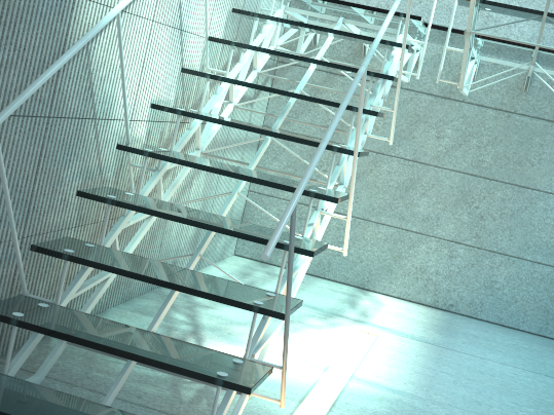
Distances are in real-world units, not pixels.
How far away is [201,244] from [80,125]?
1.98ft

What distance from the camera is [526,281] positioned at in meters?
5.20

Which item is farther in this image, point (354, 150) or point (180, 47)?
point (180, 47)

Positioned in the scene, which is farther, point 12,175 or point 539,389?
point 539,389

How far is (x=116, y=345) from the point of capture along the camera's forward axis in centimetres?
261

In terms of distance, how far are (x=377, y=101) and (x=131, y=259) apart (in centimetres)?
154

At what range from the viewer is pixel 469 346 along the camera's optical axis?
15.1ft

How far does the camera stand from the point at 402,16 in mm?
4168

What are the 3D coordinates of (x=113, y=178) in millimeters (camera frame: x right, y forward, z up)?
(-637, 3612, 117)

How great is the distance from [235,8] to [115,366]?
5.67 feet

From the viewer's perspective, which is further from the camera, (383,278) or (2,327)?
(383,278)

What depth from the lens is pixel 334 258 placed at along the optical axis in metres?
5.48

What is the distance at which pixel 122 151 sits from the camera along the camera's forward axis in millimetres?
3631

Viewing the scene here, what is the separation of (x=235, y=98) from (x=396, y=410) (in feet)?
5.16

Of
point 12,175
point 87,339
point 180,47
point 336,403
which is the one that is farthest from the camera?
point 180,47

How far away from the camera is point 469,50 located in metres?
4.28

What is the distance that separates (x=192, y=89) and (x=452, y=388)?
1.75 m

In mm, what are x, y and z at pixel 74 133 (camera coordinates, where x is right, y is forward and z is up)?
(-700, 3195, 260)

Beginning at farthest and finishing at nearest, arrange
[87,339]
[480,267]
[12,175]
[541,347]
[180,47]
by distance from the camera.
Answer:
[480,267], [541,347], [180,47], [12,175], [87,339]

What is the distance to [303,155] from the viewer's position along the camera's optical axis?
5.47 meters

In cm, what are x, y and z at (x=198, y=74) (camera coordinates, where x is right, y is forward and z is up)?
(-32, 370, 54)

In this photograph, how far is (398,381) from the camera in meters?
3.78

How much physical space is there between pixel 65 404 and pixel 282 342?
1.55 meters
